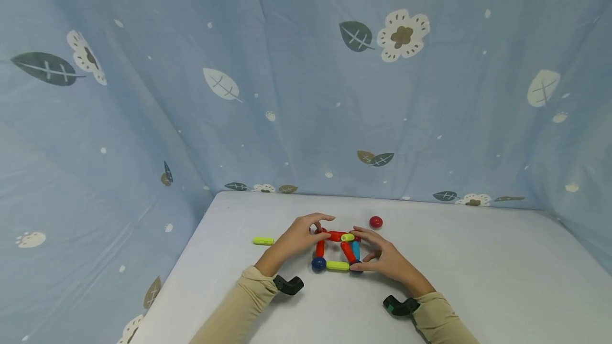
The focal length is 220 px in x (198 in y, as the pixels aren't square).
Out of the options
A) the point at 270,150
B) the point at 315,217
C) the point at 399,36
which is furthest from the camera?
the point at 270,150

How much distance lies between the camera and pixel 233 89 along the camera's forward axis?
46.6 centimetres

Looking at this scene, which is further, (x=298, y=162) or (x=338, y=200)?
(x=338, y=200)

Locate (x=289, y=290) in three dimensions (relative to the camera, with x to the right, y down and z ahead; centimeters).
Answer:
(-3.7, 25.3, 42.7)

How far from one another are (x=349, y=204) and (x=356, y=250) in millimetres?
174

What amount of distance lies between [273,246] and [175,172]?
341 millimetres

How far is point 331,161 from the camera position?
1.871ft

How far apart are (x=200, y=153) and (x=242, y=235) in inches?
10.81

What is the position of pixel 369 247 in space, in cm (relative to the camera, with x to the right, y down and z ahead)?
(15.5, 21.1, 55.8)

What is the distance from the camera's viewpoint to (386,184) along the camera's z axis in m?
0.621

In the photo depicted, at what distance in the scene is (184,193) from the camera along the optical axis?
0.604m

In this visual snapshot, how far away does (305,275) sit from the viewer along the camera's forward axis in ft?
1.666

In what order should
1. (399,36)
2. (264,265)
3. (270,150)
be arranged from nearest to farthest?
(399,36) → (264,265) → (270,150)

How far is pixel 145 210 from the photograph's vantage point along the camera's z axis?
438 millimetres

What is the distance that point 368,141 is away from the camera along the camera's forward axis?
20.04 inches

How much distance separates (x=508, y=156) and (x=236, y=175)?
701 millimetres

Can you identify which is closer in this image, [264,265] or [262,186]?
[264,265]

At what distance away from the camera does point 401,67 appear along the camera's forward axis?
398 mm

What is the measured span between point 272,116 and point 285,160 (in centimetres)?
14.0

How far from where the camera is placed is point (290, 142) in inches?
21.15

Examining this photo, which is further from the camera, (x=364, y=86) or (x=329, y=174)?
(x=329, y=174)

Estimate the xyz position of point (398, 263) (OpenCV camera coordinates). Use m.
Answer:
(0.186, 0.211, 0.458)

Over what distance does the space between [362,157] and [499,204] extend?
460 mm
